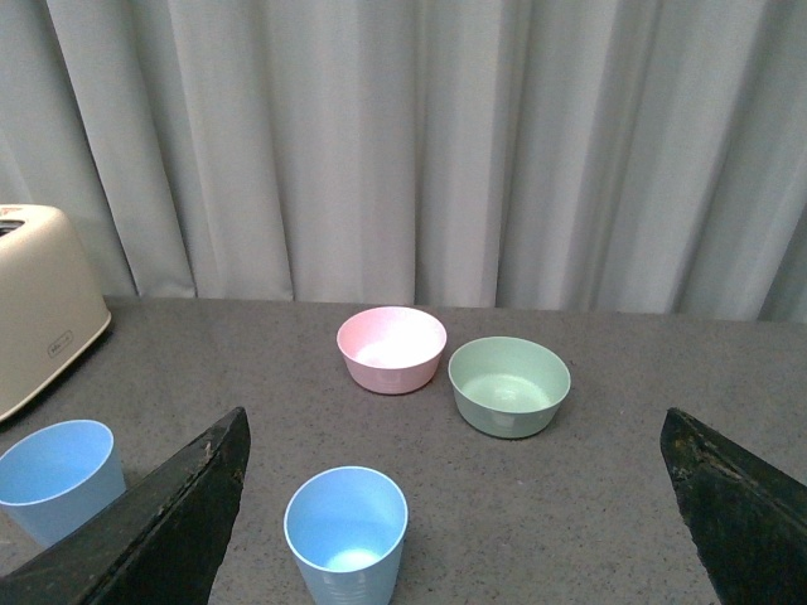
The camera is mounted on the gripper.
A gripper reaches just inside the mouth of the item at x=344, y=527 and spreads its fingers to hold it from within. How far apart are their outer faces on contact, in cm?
7.4
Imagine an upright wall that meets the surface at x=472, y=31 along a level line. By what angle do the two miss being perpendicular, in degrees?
86
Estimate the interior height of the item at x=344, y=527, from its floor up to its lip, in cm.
7.1
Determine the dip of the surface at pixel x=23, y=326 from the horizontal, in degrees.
88
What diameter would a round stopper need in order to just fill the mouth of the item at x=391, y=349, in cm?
11.5
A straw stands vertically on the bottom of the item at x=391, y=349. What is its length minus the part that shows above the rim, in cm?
4.4
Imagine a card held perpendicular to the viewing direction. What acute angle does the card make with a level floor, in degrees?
61
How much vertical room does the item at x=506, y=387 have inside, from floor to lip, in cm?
4.4
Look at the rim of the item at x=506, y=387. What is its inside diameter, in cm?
11.2
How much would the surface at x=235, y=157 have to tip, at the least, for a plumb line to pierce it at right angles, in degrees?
85
